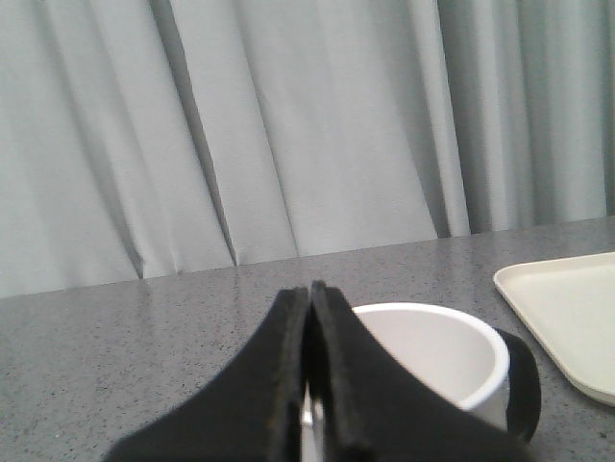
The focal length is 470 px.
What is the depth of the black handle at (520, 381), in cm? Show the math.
Physical size ≈ 5.0 cm
Endpoints: (516, 336), (527, 441)
Apparent size = √((527 - 516)² + (441 - 336)²) = 106 px
Depth = focal length · physical size / apparent size = 470 · 5.0 / 106 = 22.2 cm
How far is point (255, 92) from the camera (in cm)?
61.7
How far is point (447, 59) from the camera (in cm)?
62.3
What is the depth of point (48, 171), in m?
0.658
